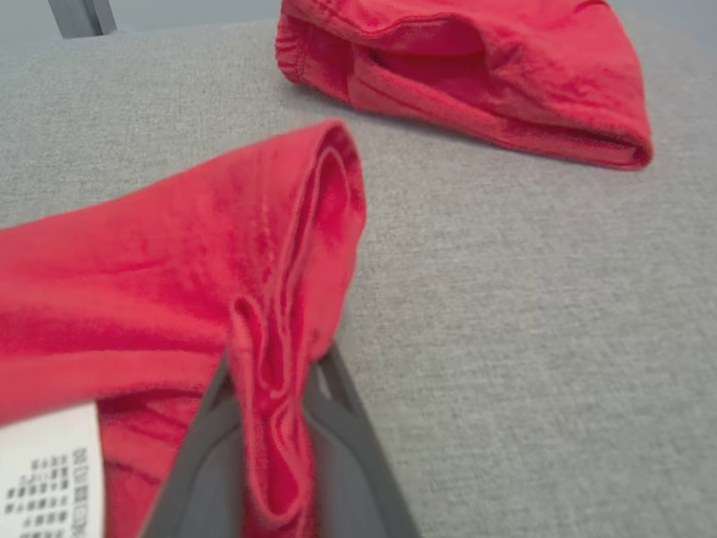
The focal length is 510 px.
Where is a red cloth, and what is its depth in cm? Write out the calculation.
Position in the image: (462, 45)
Edges: (281, 13), (642, 81)
Apparent size = sqrt((642 - 281)**2 + (81 - 13)**2) = 367 px
Actual size ~ 14.3 cm
Depth = focal length * actual size / apparent size = 510 * 14.3 / 367 = 19.9 cm
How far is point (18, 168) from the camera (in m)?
0.207
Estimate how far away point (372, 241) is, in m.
0.172
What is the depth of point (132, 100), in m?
0.240
